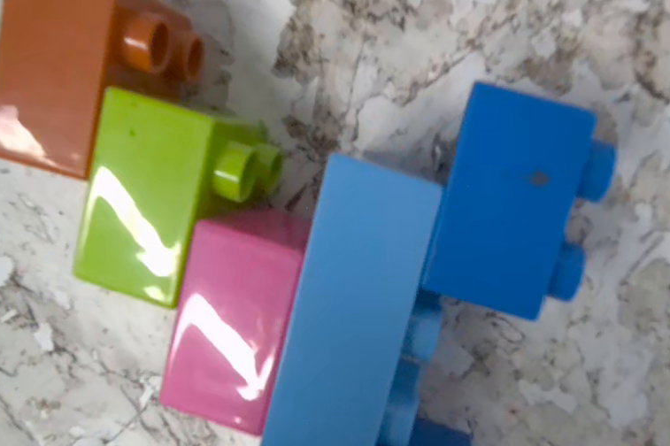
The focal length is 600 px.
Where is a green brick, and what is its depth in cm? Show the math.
Pixel: (145, 198)
Opposite edges: (146, 301), (198, 111)
Span in pixels = √((198 - 146)² + (301 - 111)²) = 197 px
True span ≈ 3.2 cm
Distance = focal length · true span / span in pixels = 600 · 3.2 / 197 = 9.7 cm
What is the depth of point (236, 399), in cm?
10.3
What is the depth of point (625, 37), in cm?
11.6
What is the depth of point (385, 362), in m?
0.094
